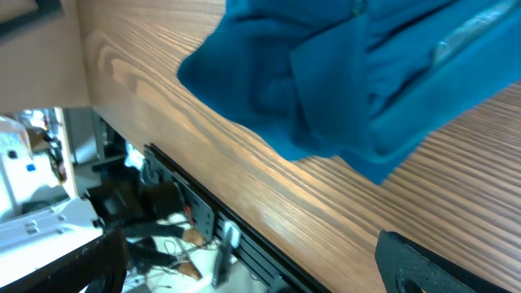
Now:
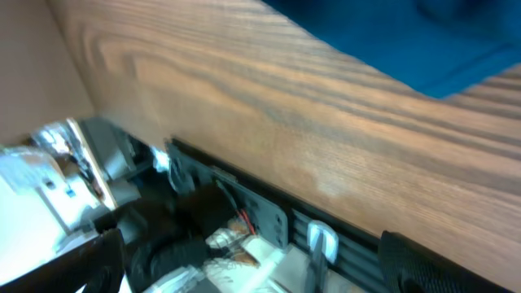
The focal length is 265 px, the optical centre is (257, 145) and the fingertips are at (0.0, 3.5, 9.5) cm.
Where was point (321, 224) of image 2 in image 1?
[232, 222]
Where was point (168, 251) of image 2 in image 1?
[131, 226]
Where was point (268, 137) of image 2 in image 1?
[214, 161]
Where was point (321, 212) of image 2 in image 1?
[235, 215]
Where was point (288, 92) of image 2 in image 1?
[229, 136]
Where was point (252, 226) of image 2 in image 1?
[192, 219]
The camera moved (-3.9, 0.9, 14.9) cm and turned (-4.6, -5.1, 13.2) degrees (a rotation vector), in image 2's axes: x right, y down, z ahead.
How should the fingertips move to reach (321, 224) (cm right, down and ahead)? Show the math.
In image 1: (232, 222)
Lens distortion: small
Without the rotation = (232, 222) rotated by (4.6, 5.1, -13.2) degrees = (271, 200)
Parallax in x = 271 - 321 = -50 px
Pixels from centre = 271 - 257 = 14 px
Depth = (focal length × move right - pixels from centre × move ahead) / parallax = (265 × (-3.9) - 14 × 14.9) / (-50) = (-1033.5 - 208.6) / (-50) = -1242.1 / (-50) = 24.8 cm
Right of the camera = (x - centre x) × depth / focal length = (321 - 257) × 24.8 / 265 = 6.0 cm
Down from the camera = (y - centre y) × depth / focal length = (224 - 145) × 24.8 / 265 = 7.4 cm
Offset = (right, down, depth) - fingertips = (6.0, 7.4, 24.8) - (0.0, 3.5, 9.5) = (6.0, 3.9, 15.3) cm
If I closed now, would that point be between the fingertips? no
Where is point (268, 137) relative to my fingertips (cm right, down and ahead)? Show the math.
In image 1: (214, 161)
Lens distortion: small
Without the rotation = (214, 161) rotated by (4.6, 5.1, -13.2) degrees = (240, 146)
Parallax in x = 240 - 268 = -28 px
Pixels from centre = 240 - 257 = -17 px
Depth = (focal length × move right - pixels from centre × move ahead) / parallax = (265 × (-3.9) - (-17) × 14.9) / (-28) = (-1033.5 - (-253.3)) / (-28) = -780.2 / (-28) = 27.9 cm
Right of the camera = (x - centre x) × depth / focal length = (268 - 257) × 27.9 / 265 = 1.2 cm
Down from the camera = (y - centre y) × depth / focal length = (137 - 145) × 27.9 / 265 = -0.8 cm
Offset = (right, down, depth) - fingertips = (1.2, -0.8, 27.9) - (0.0, 3.5, 9.5) = (1.2, -4.3, 18.4) cm
If I closed now, would that point be between the fingertips? no
